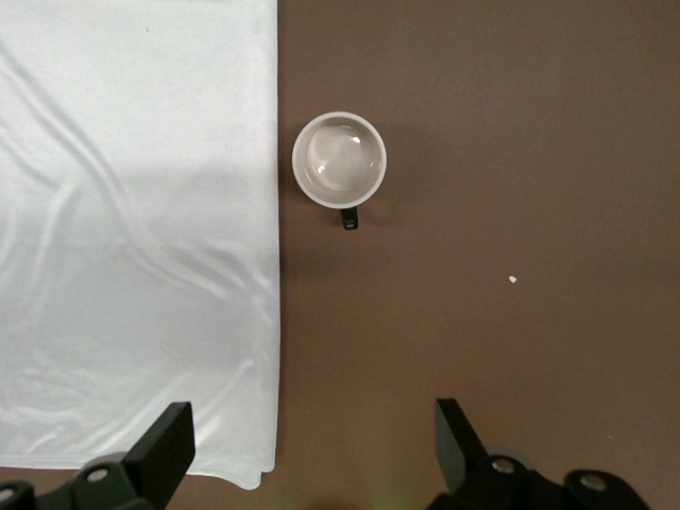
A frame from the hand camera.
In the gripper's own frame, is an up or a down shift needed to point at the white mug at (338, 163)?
up
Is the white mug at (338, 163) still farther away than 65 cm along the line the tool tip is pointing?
no
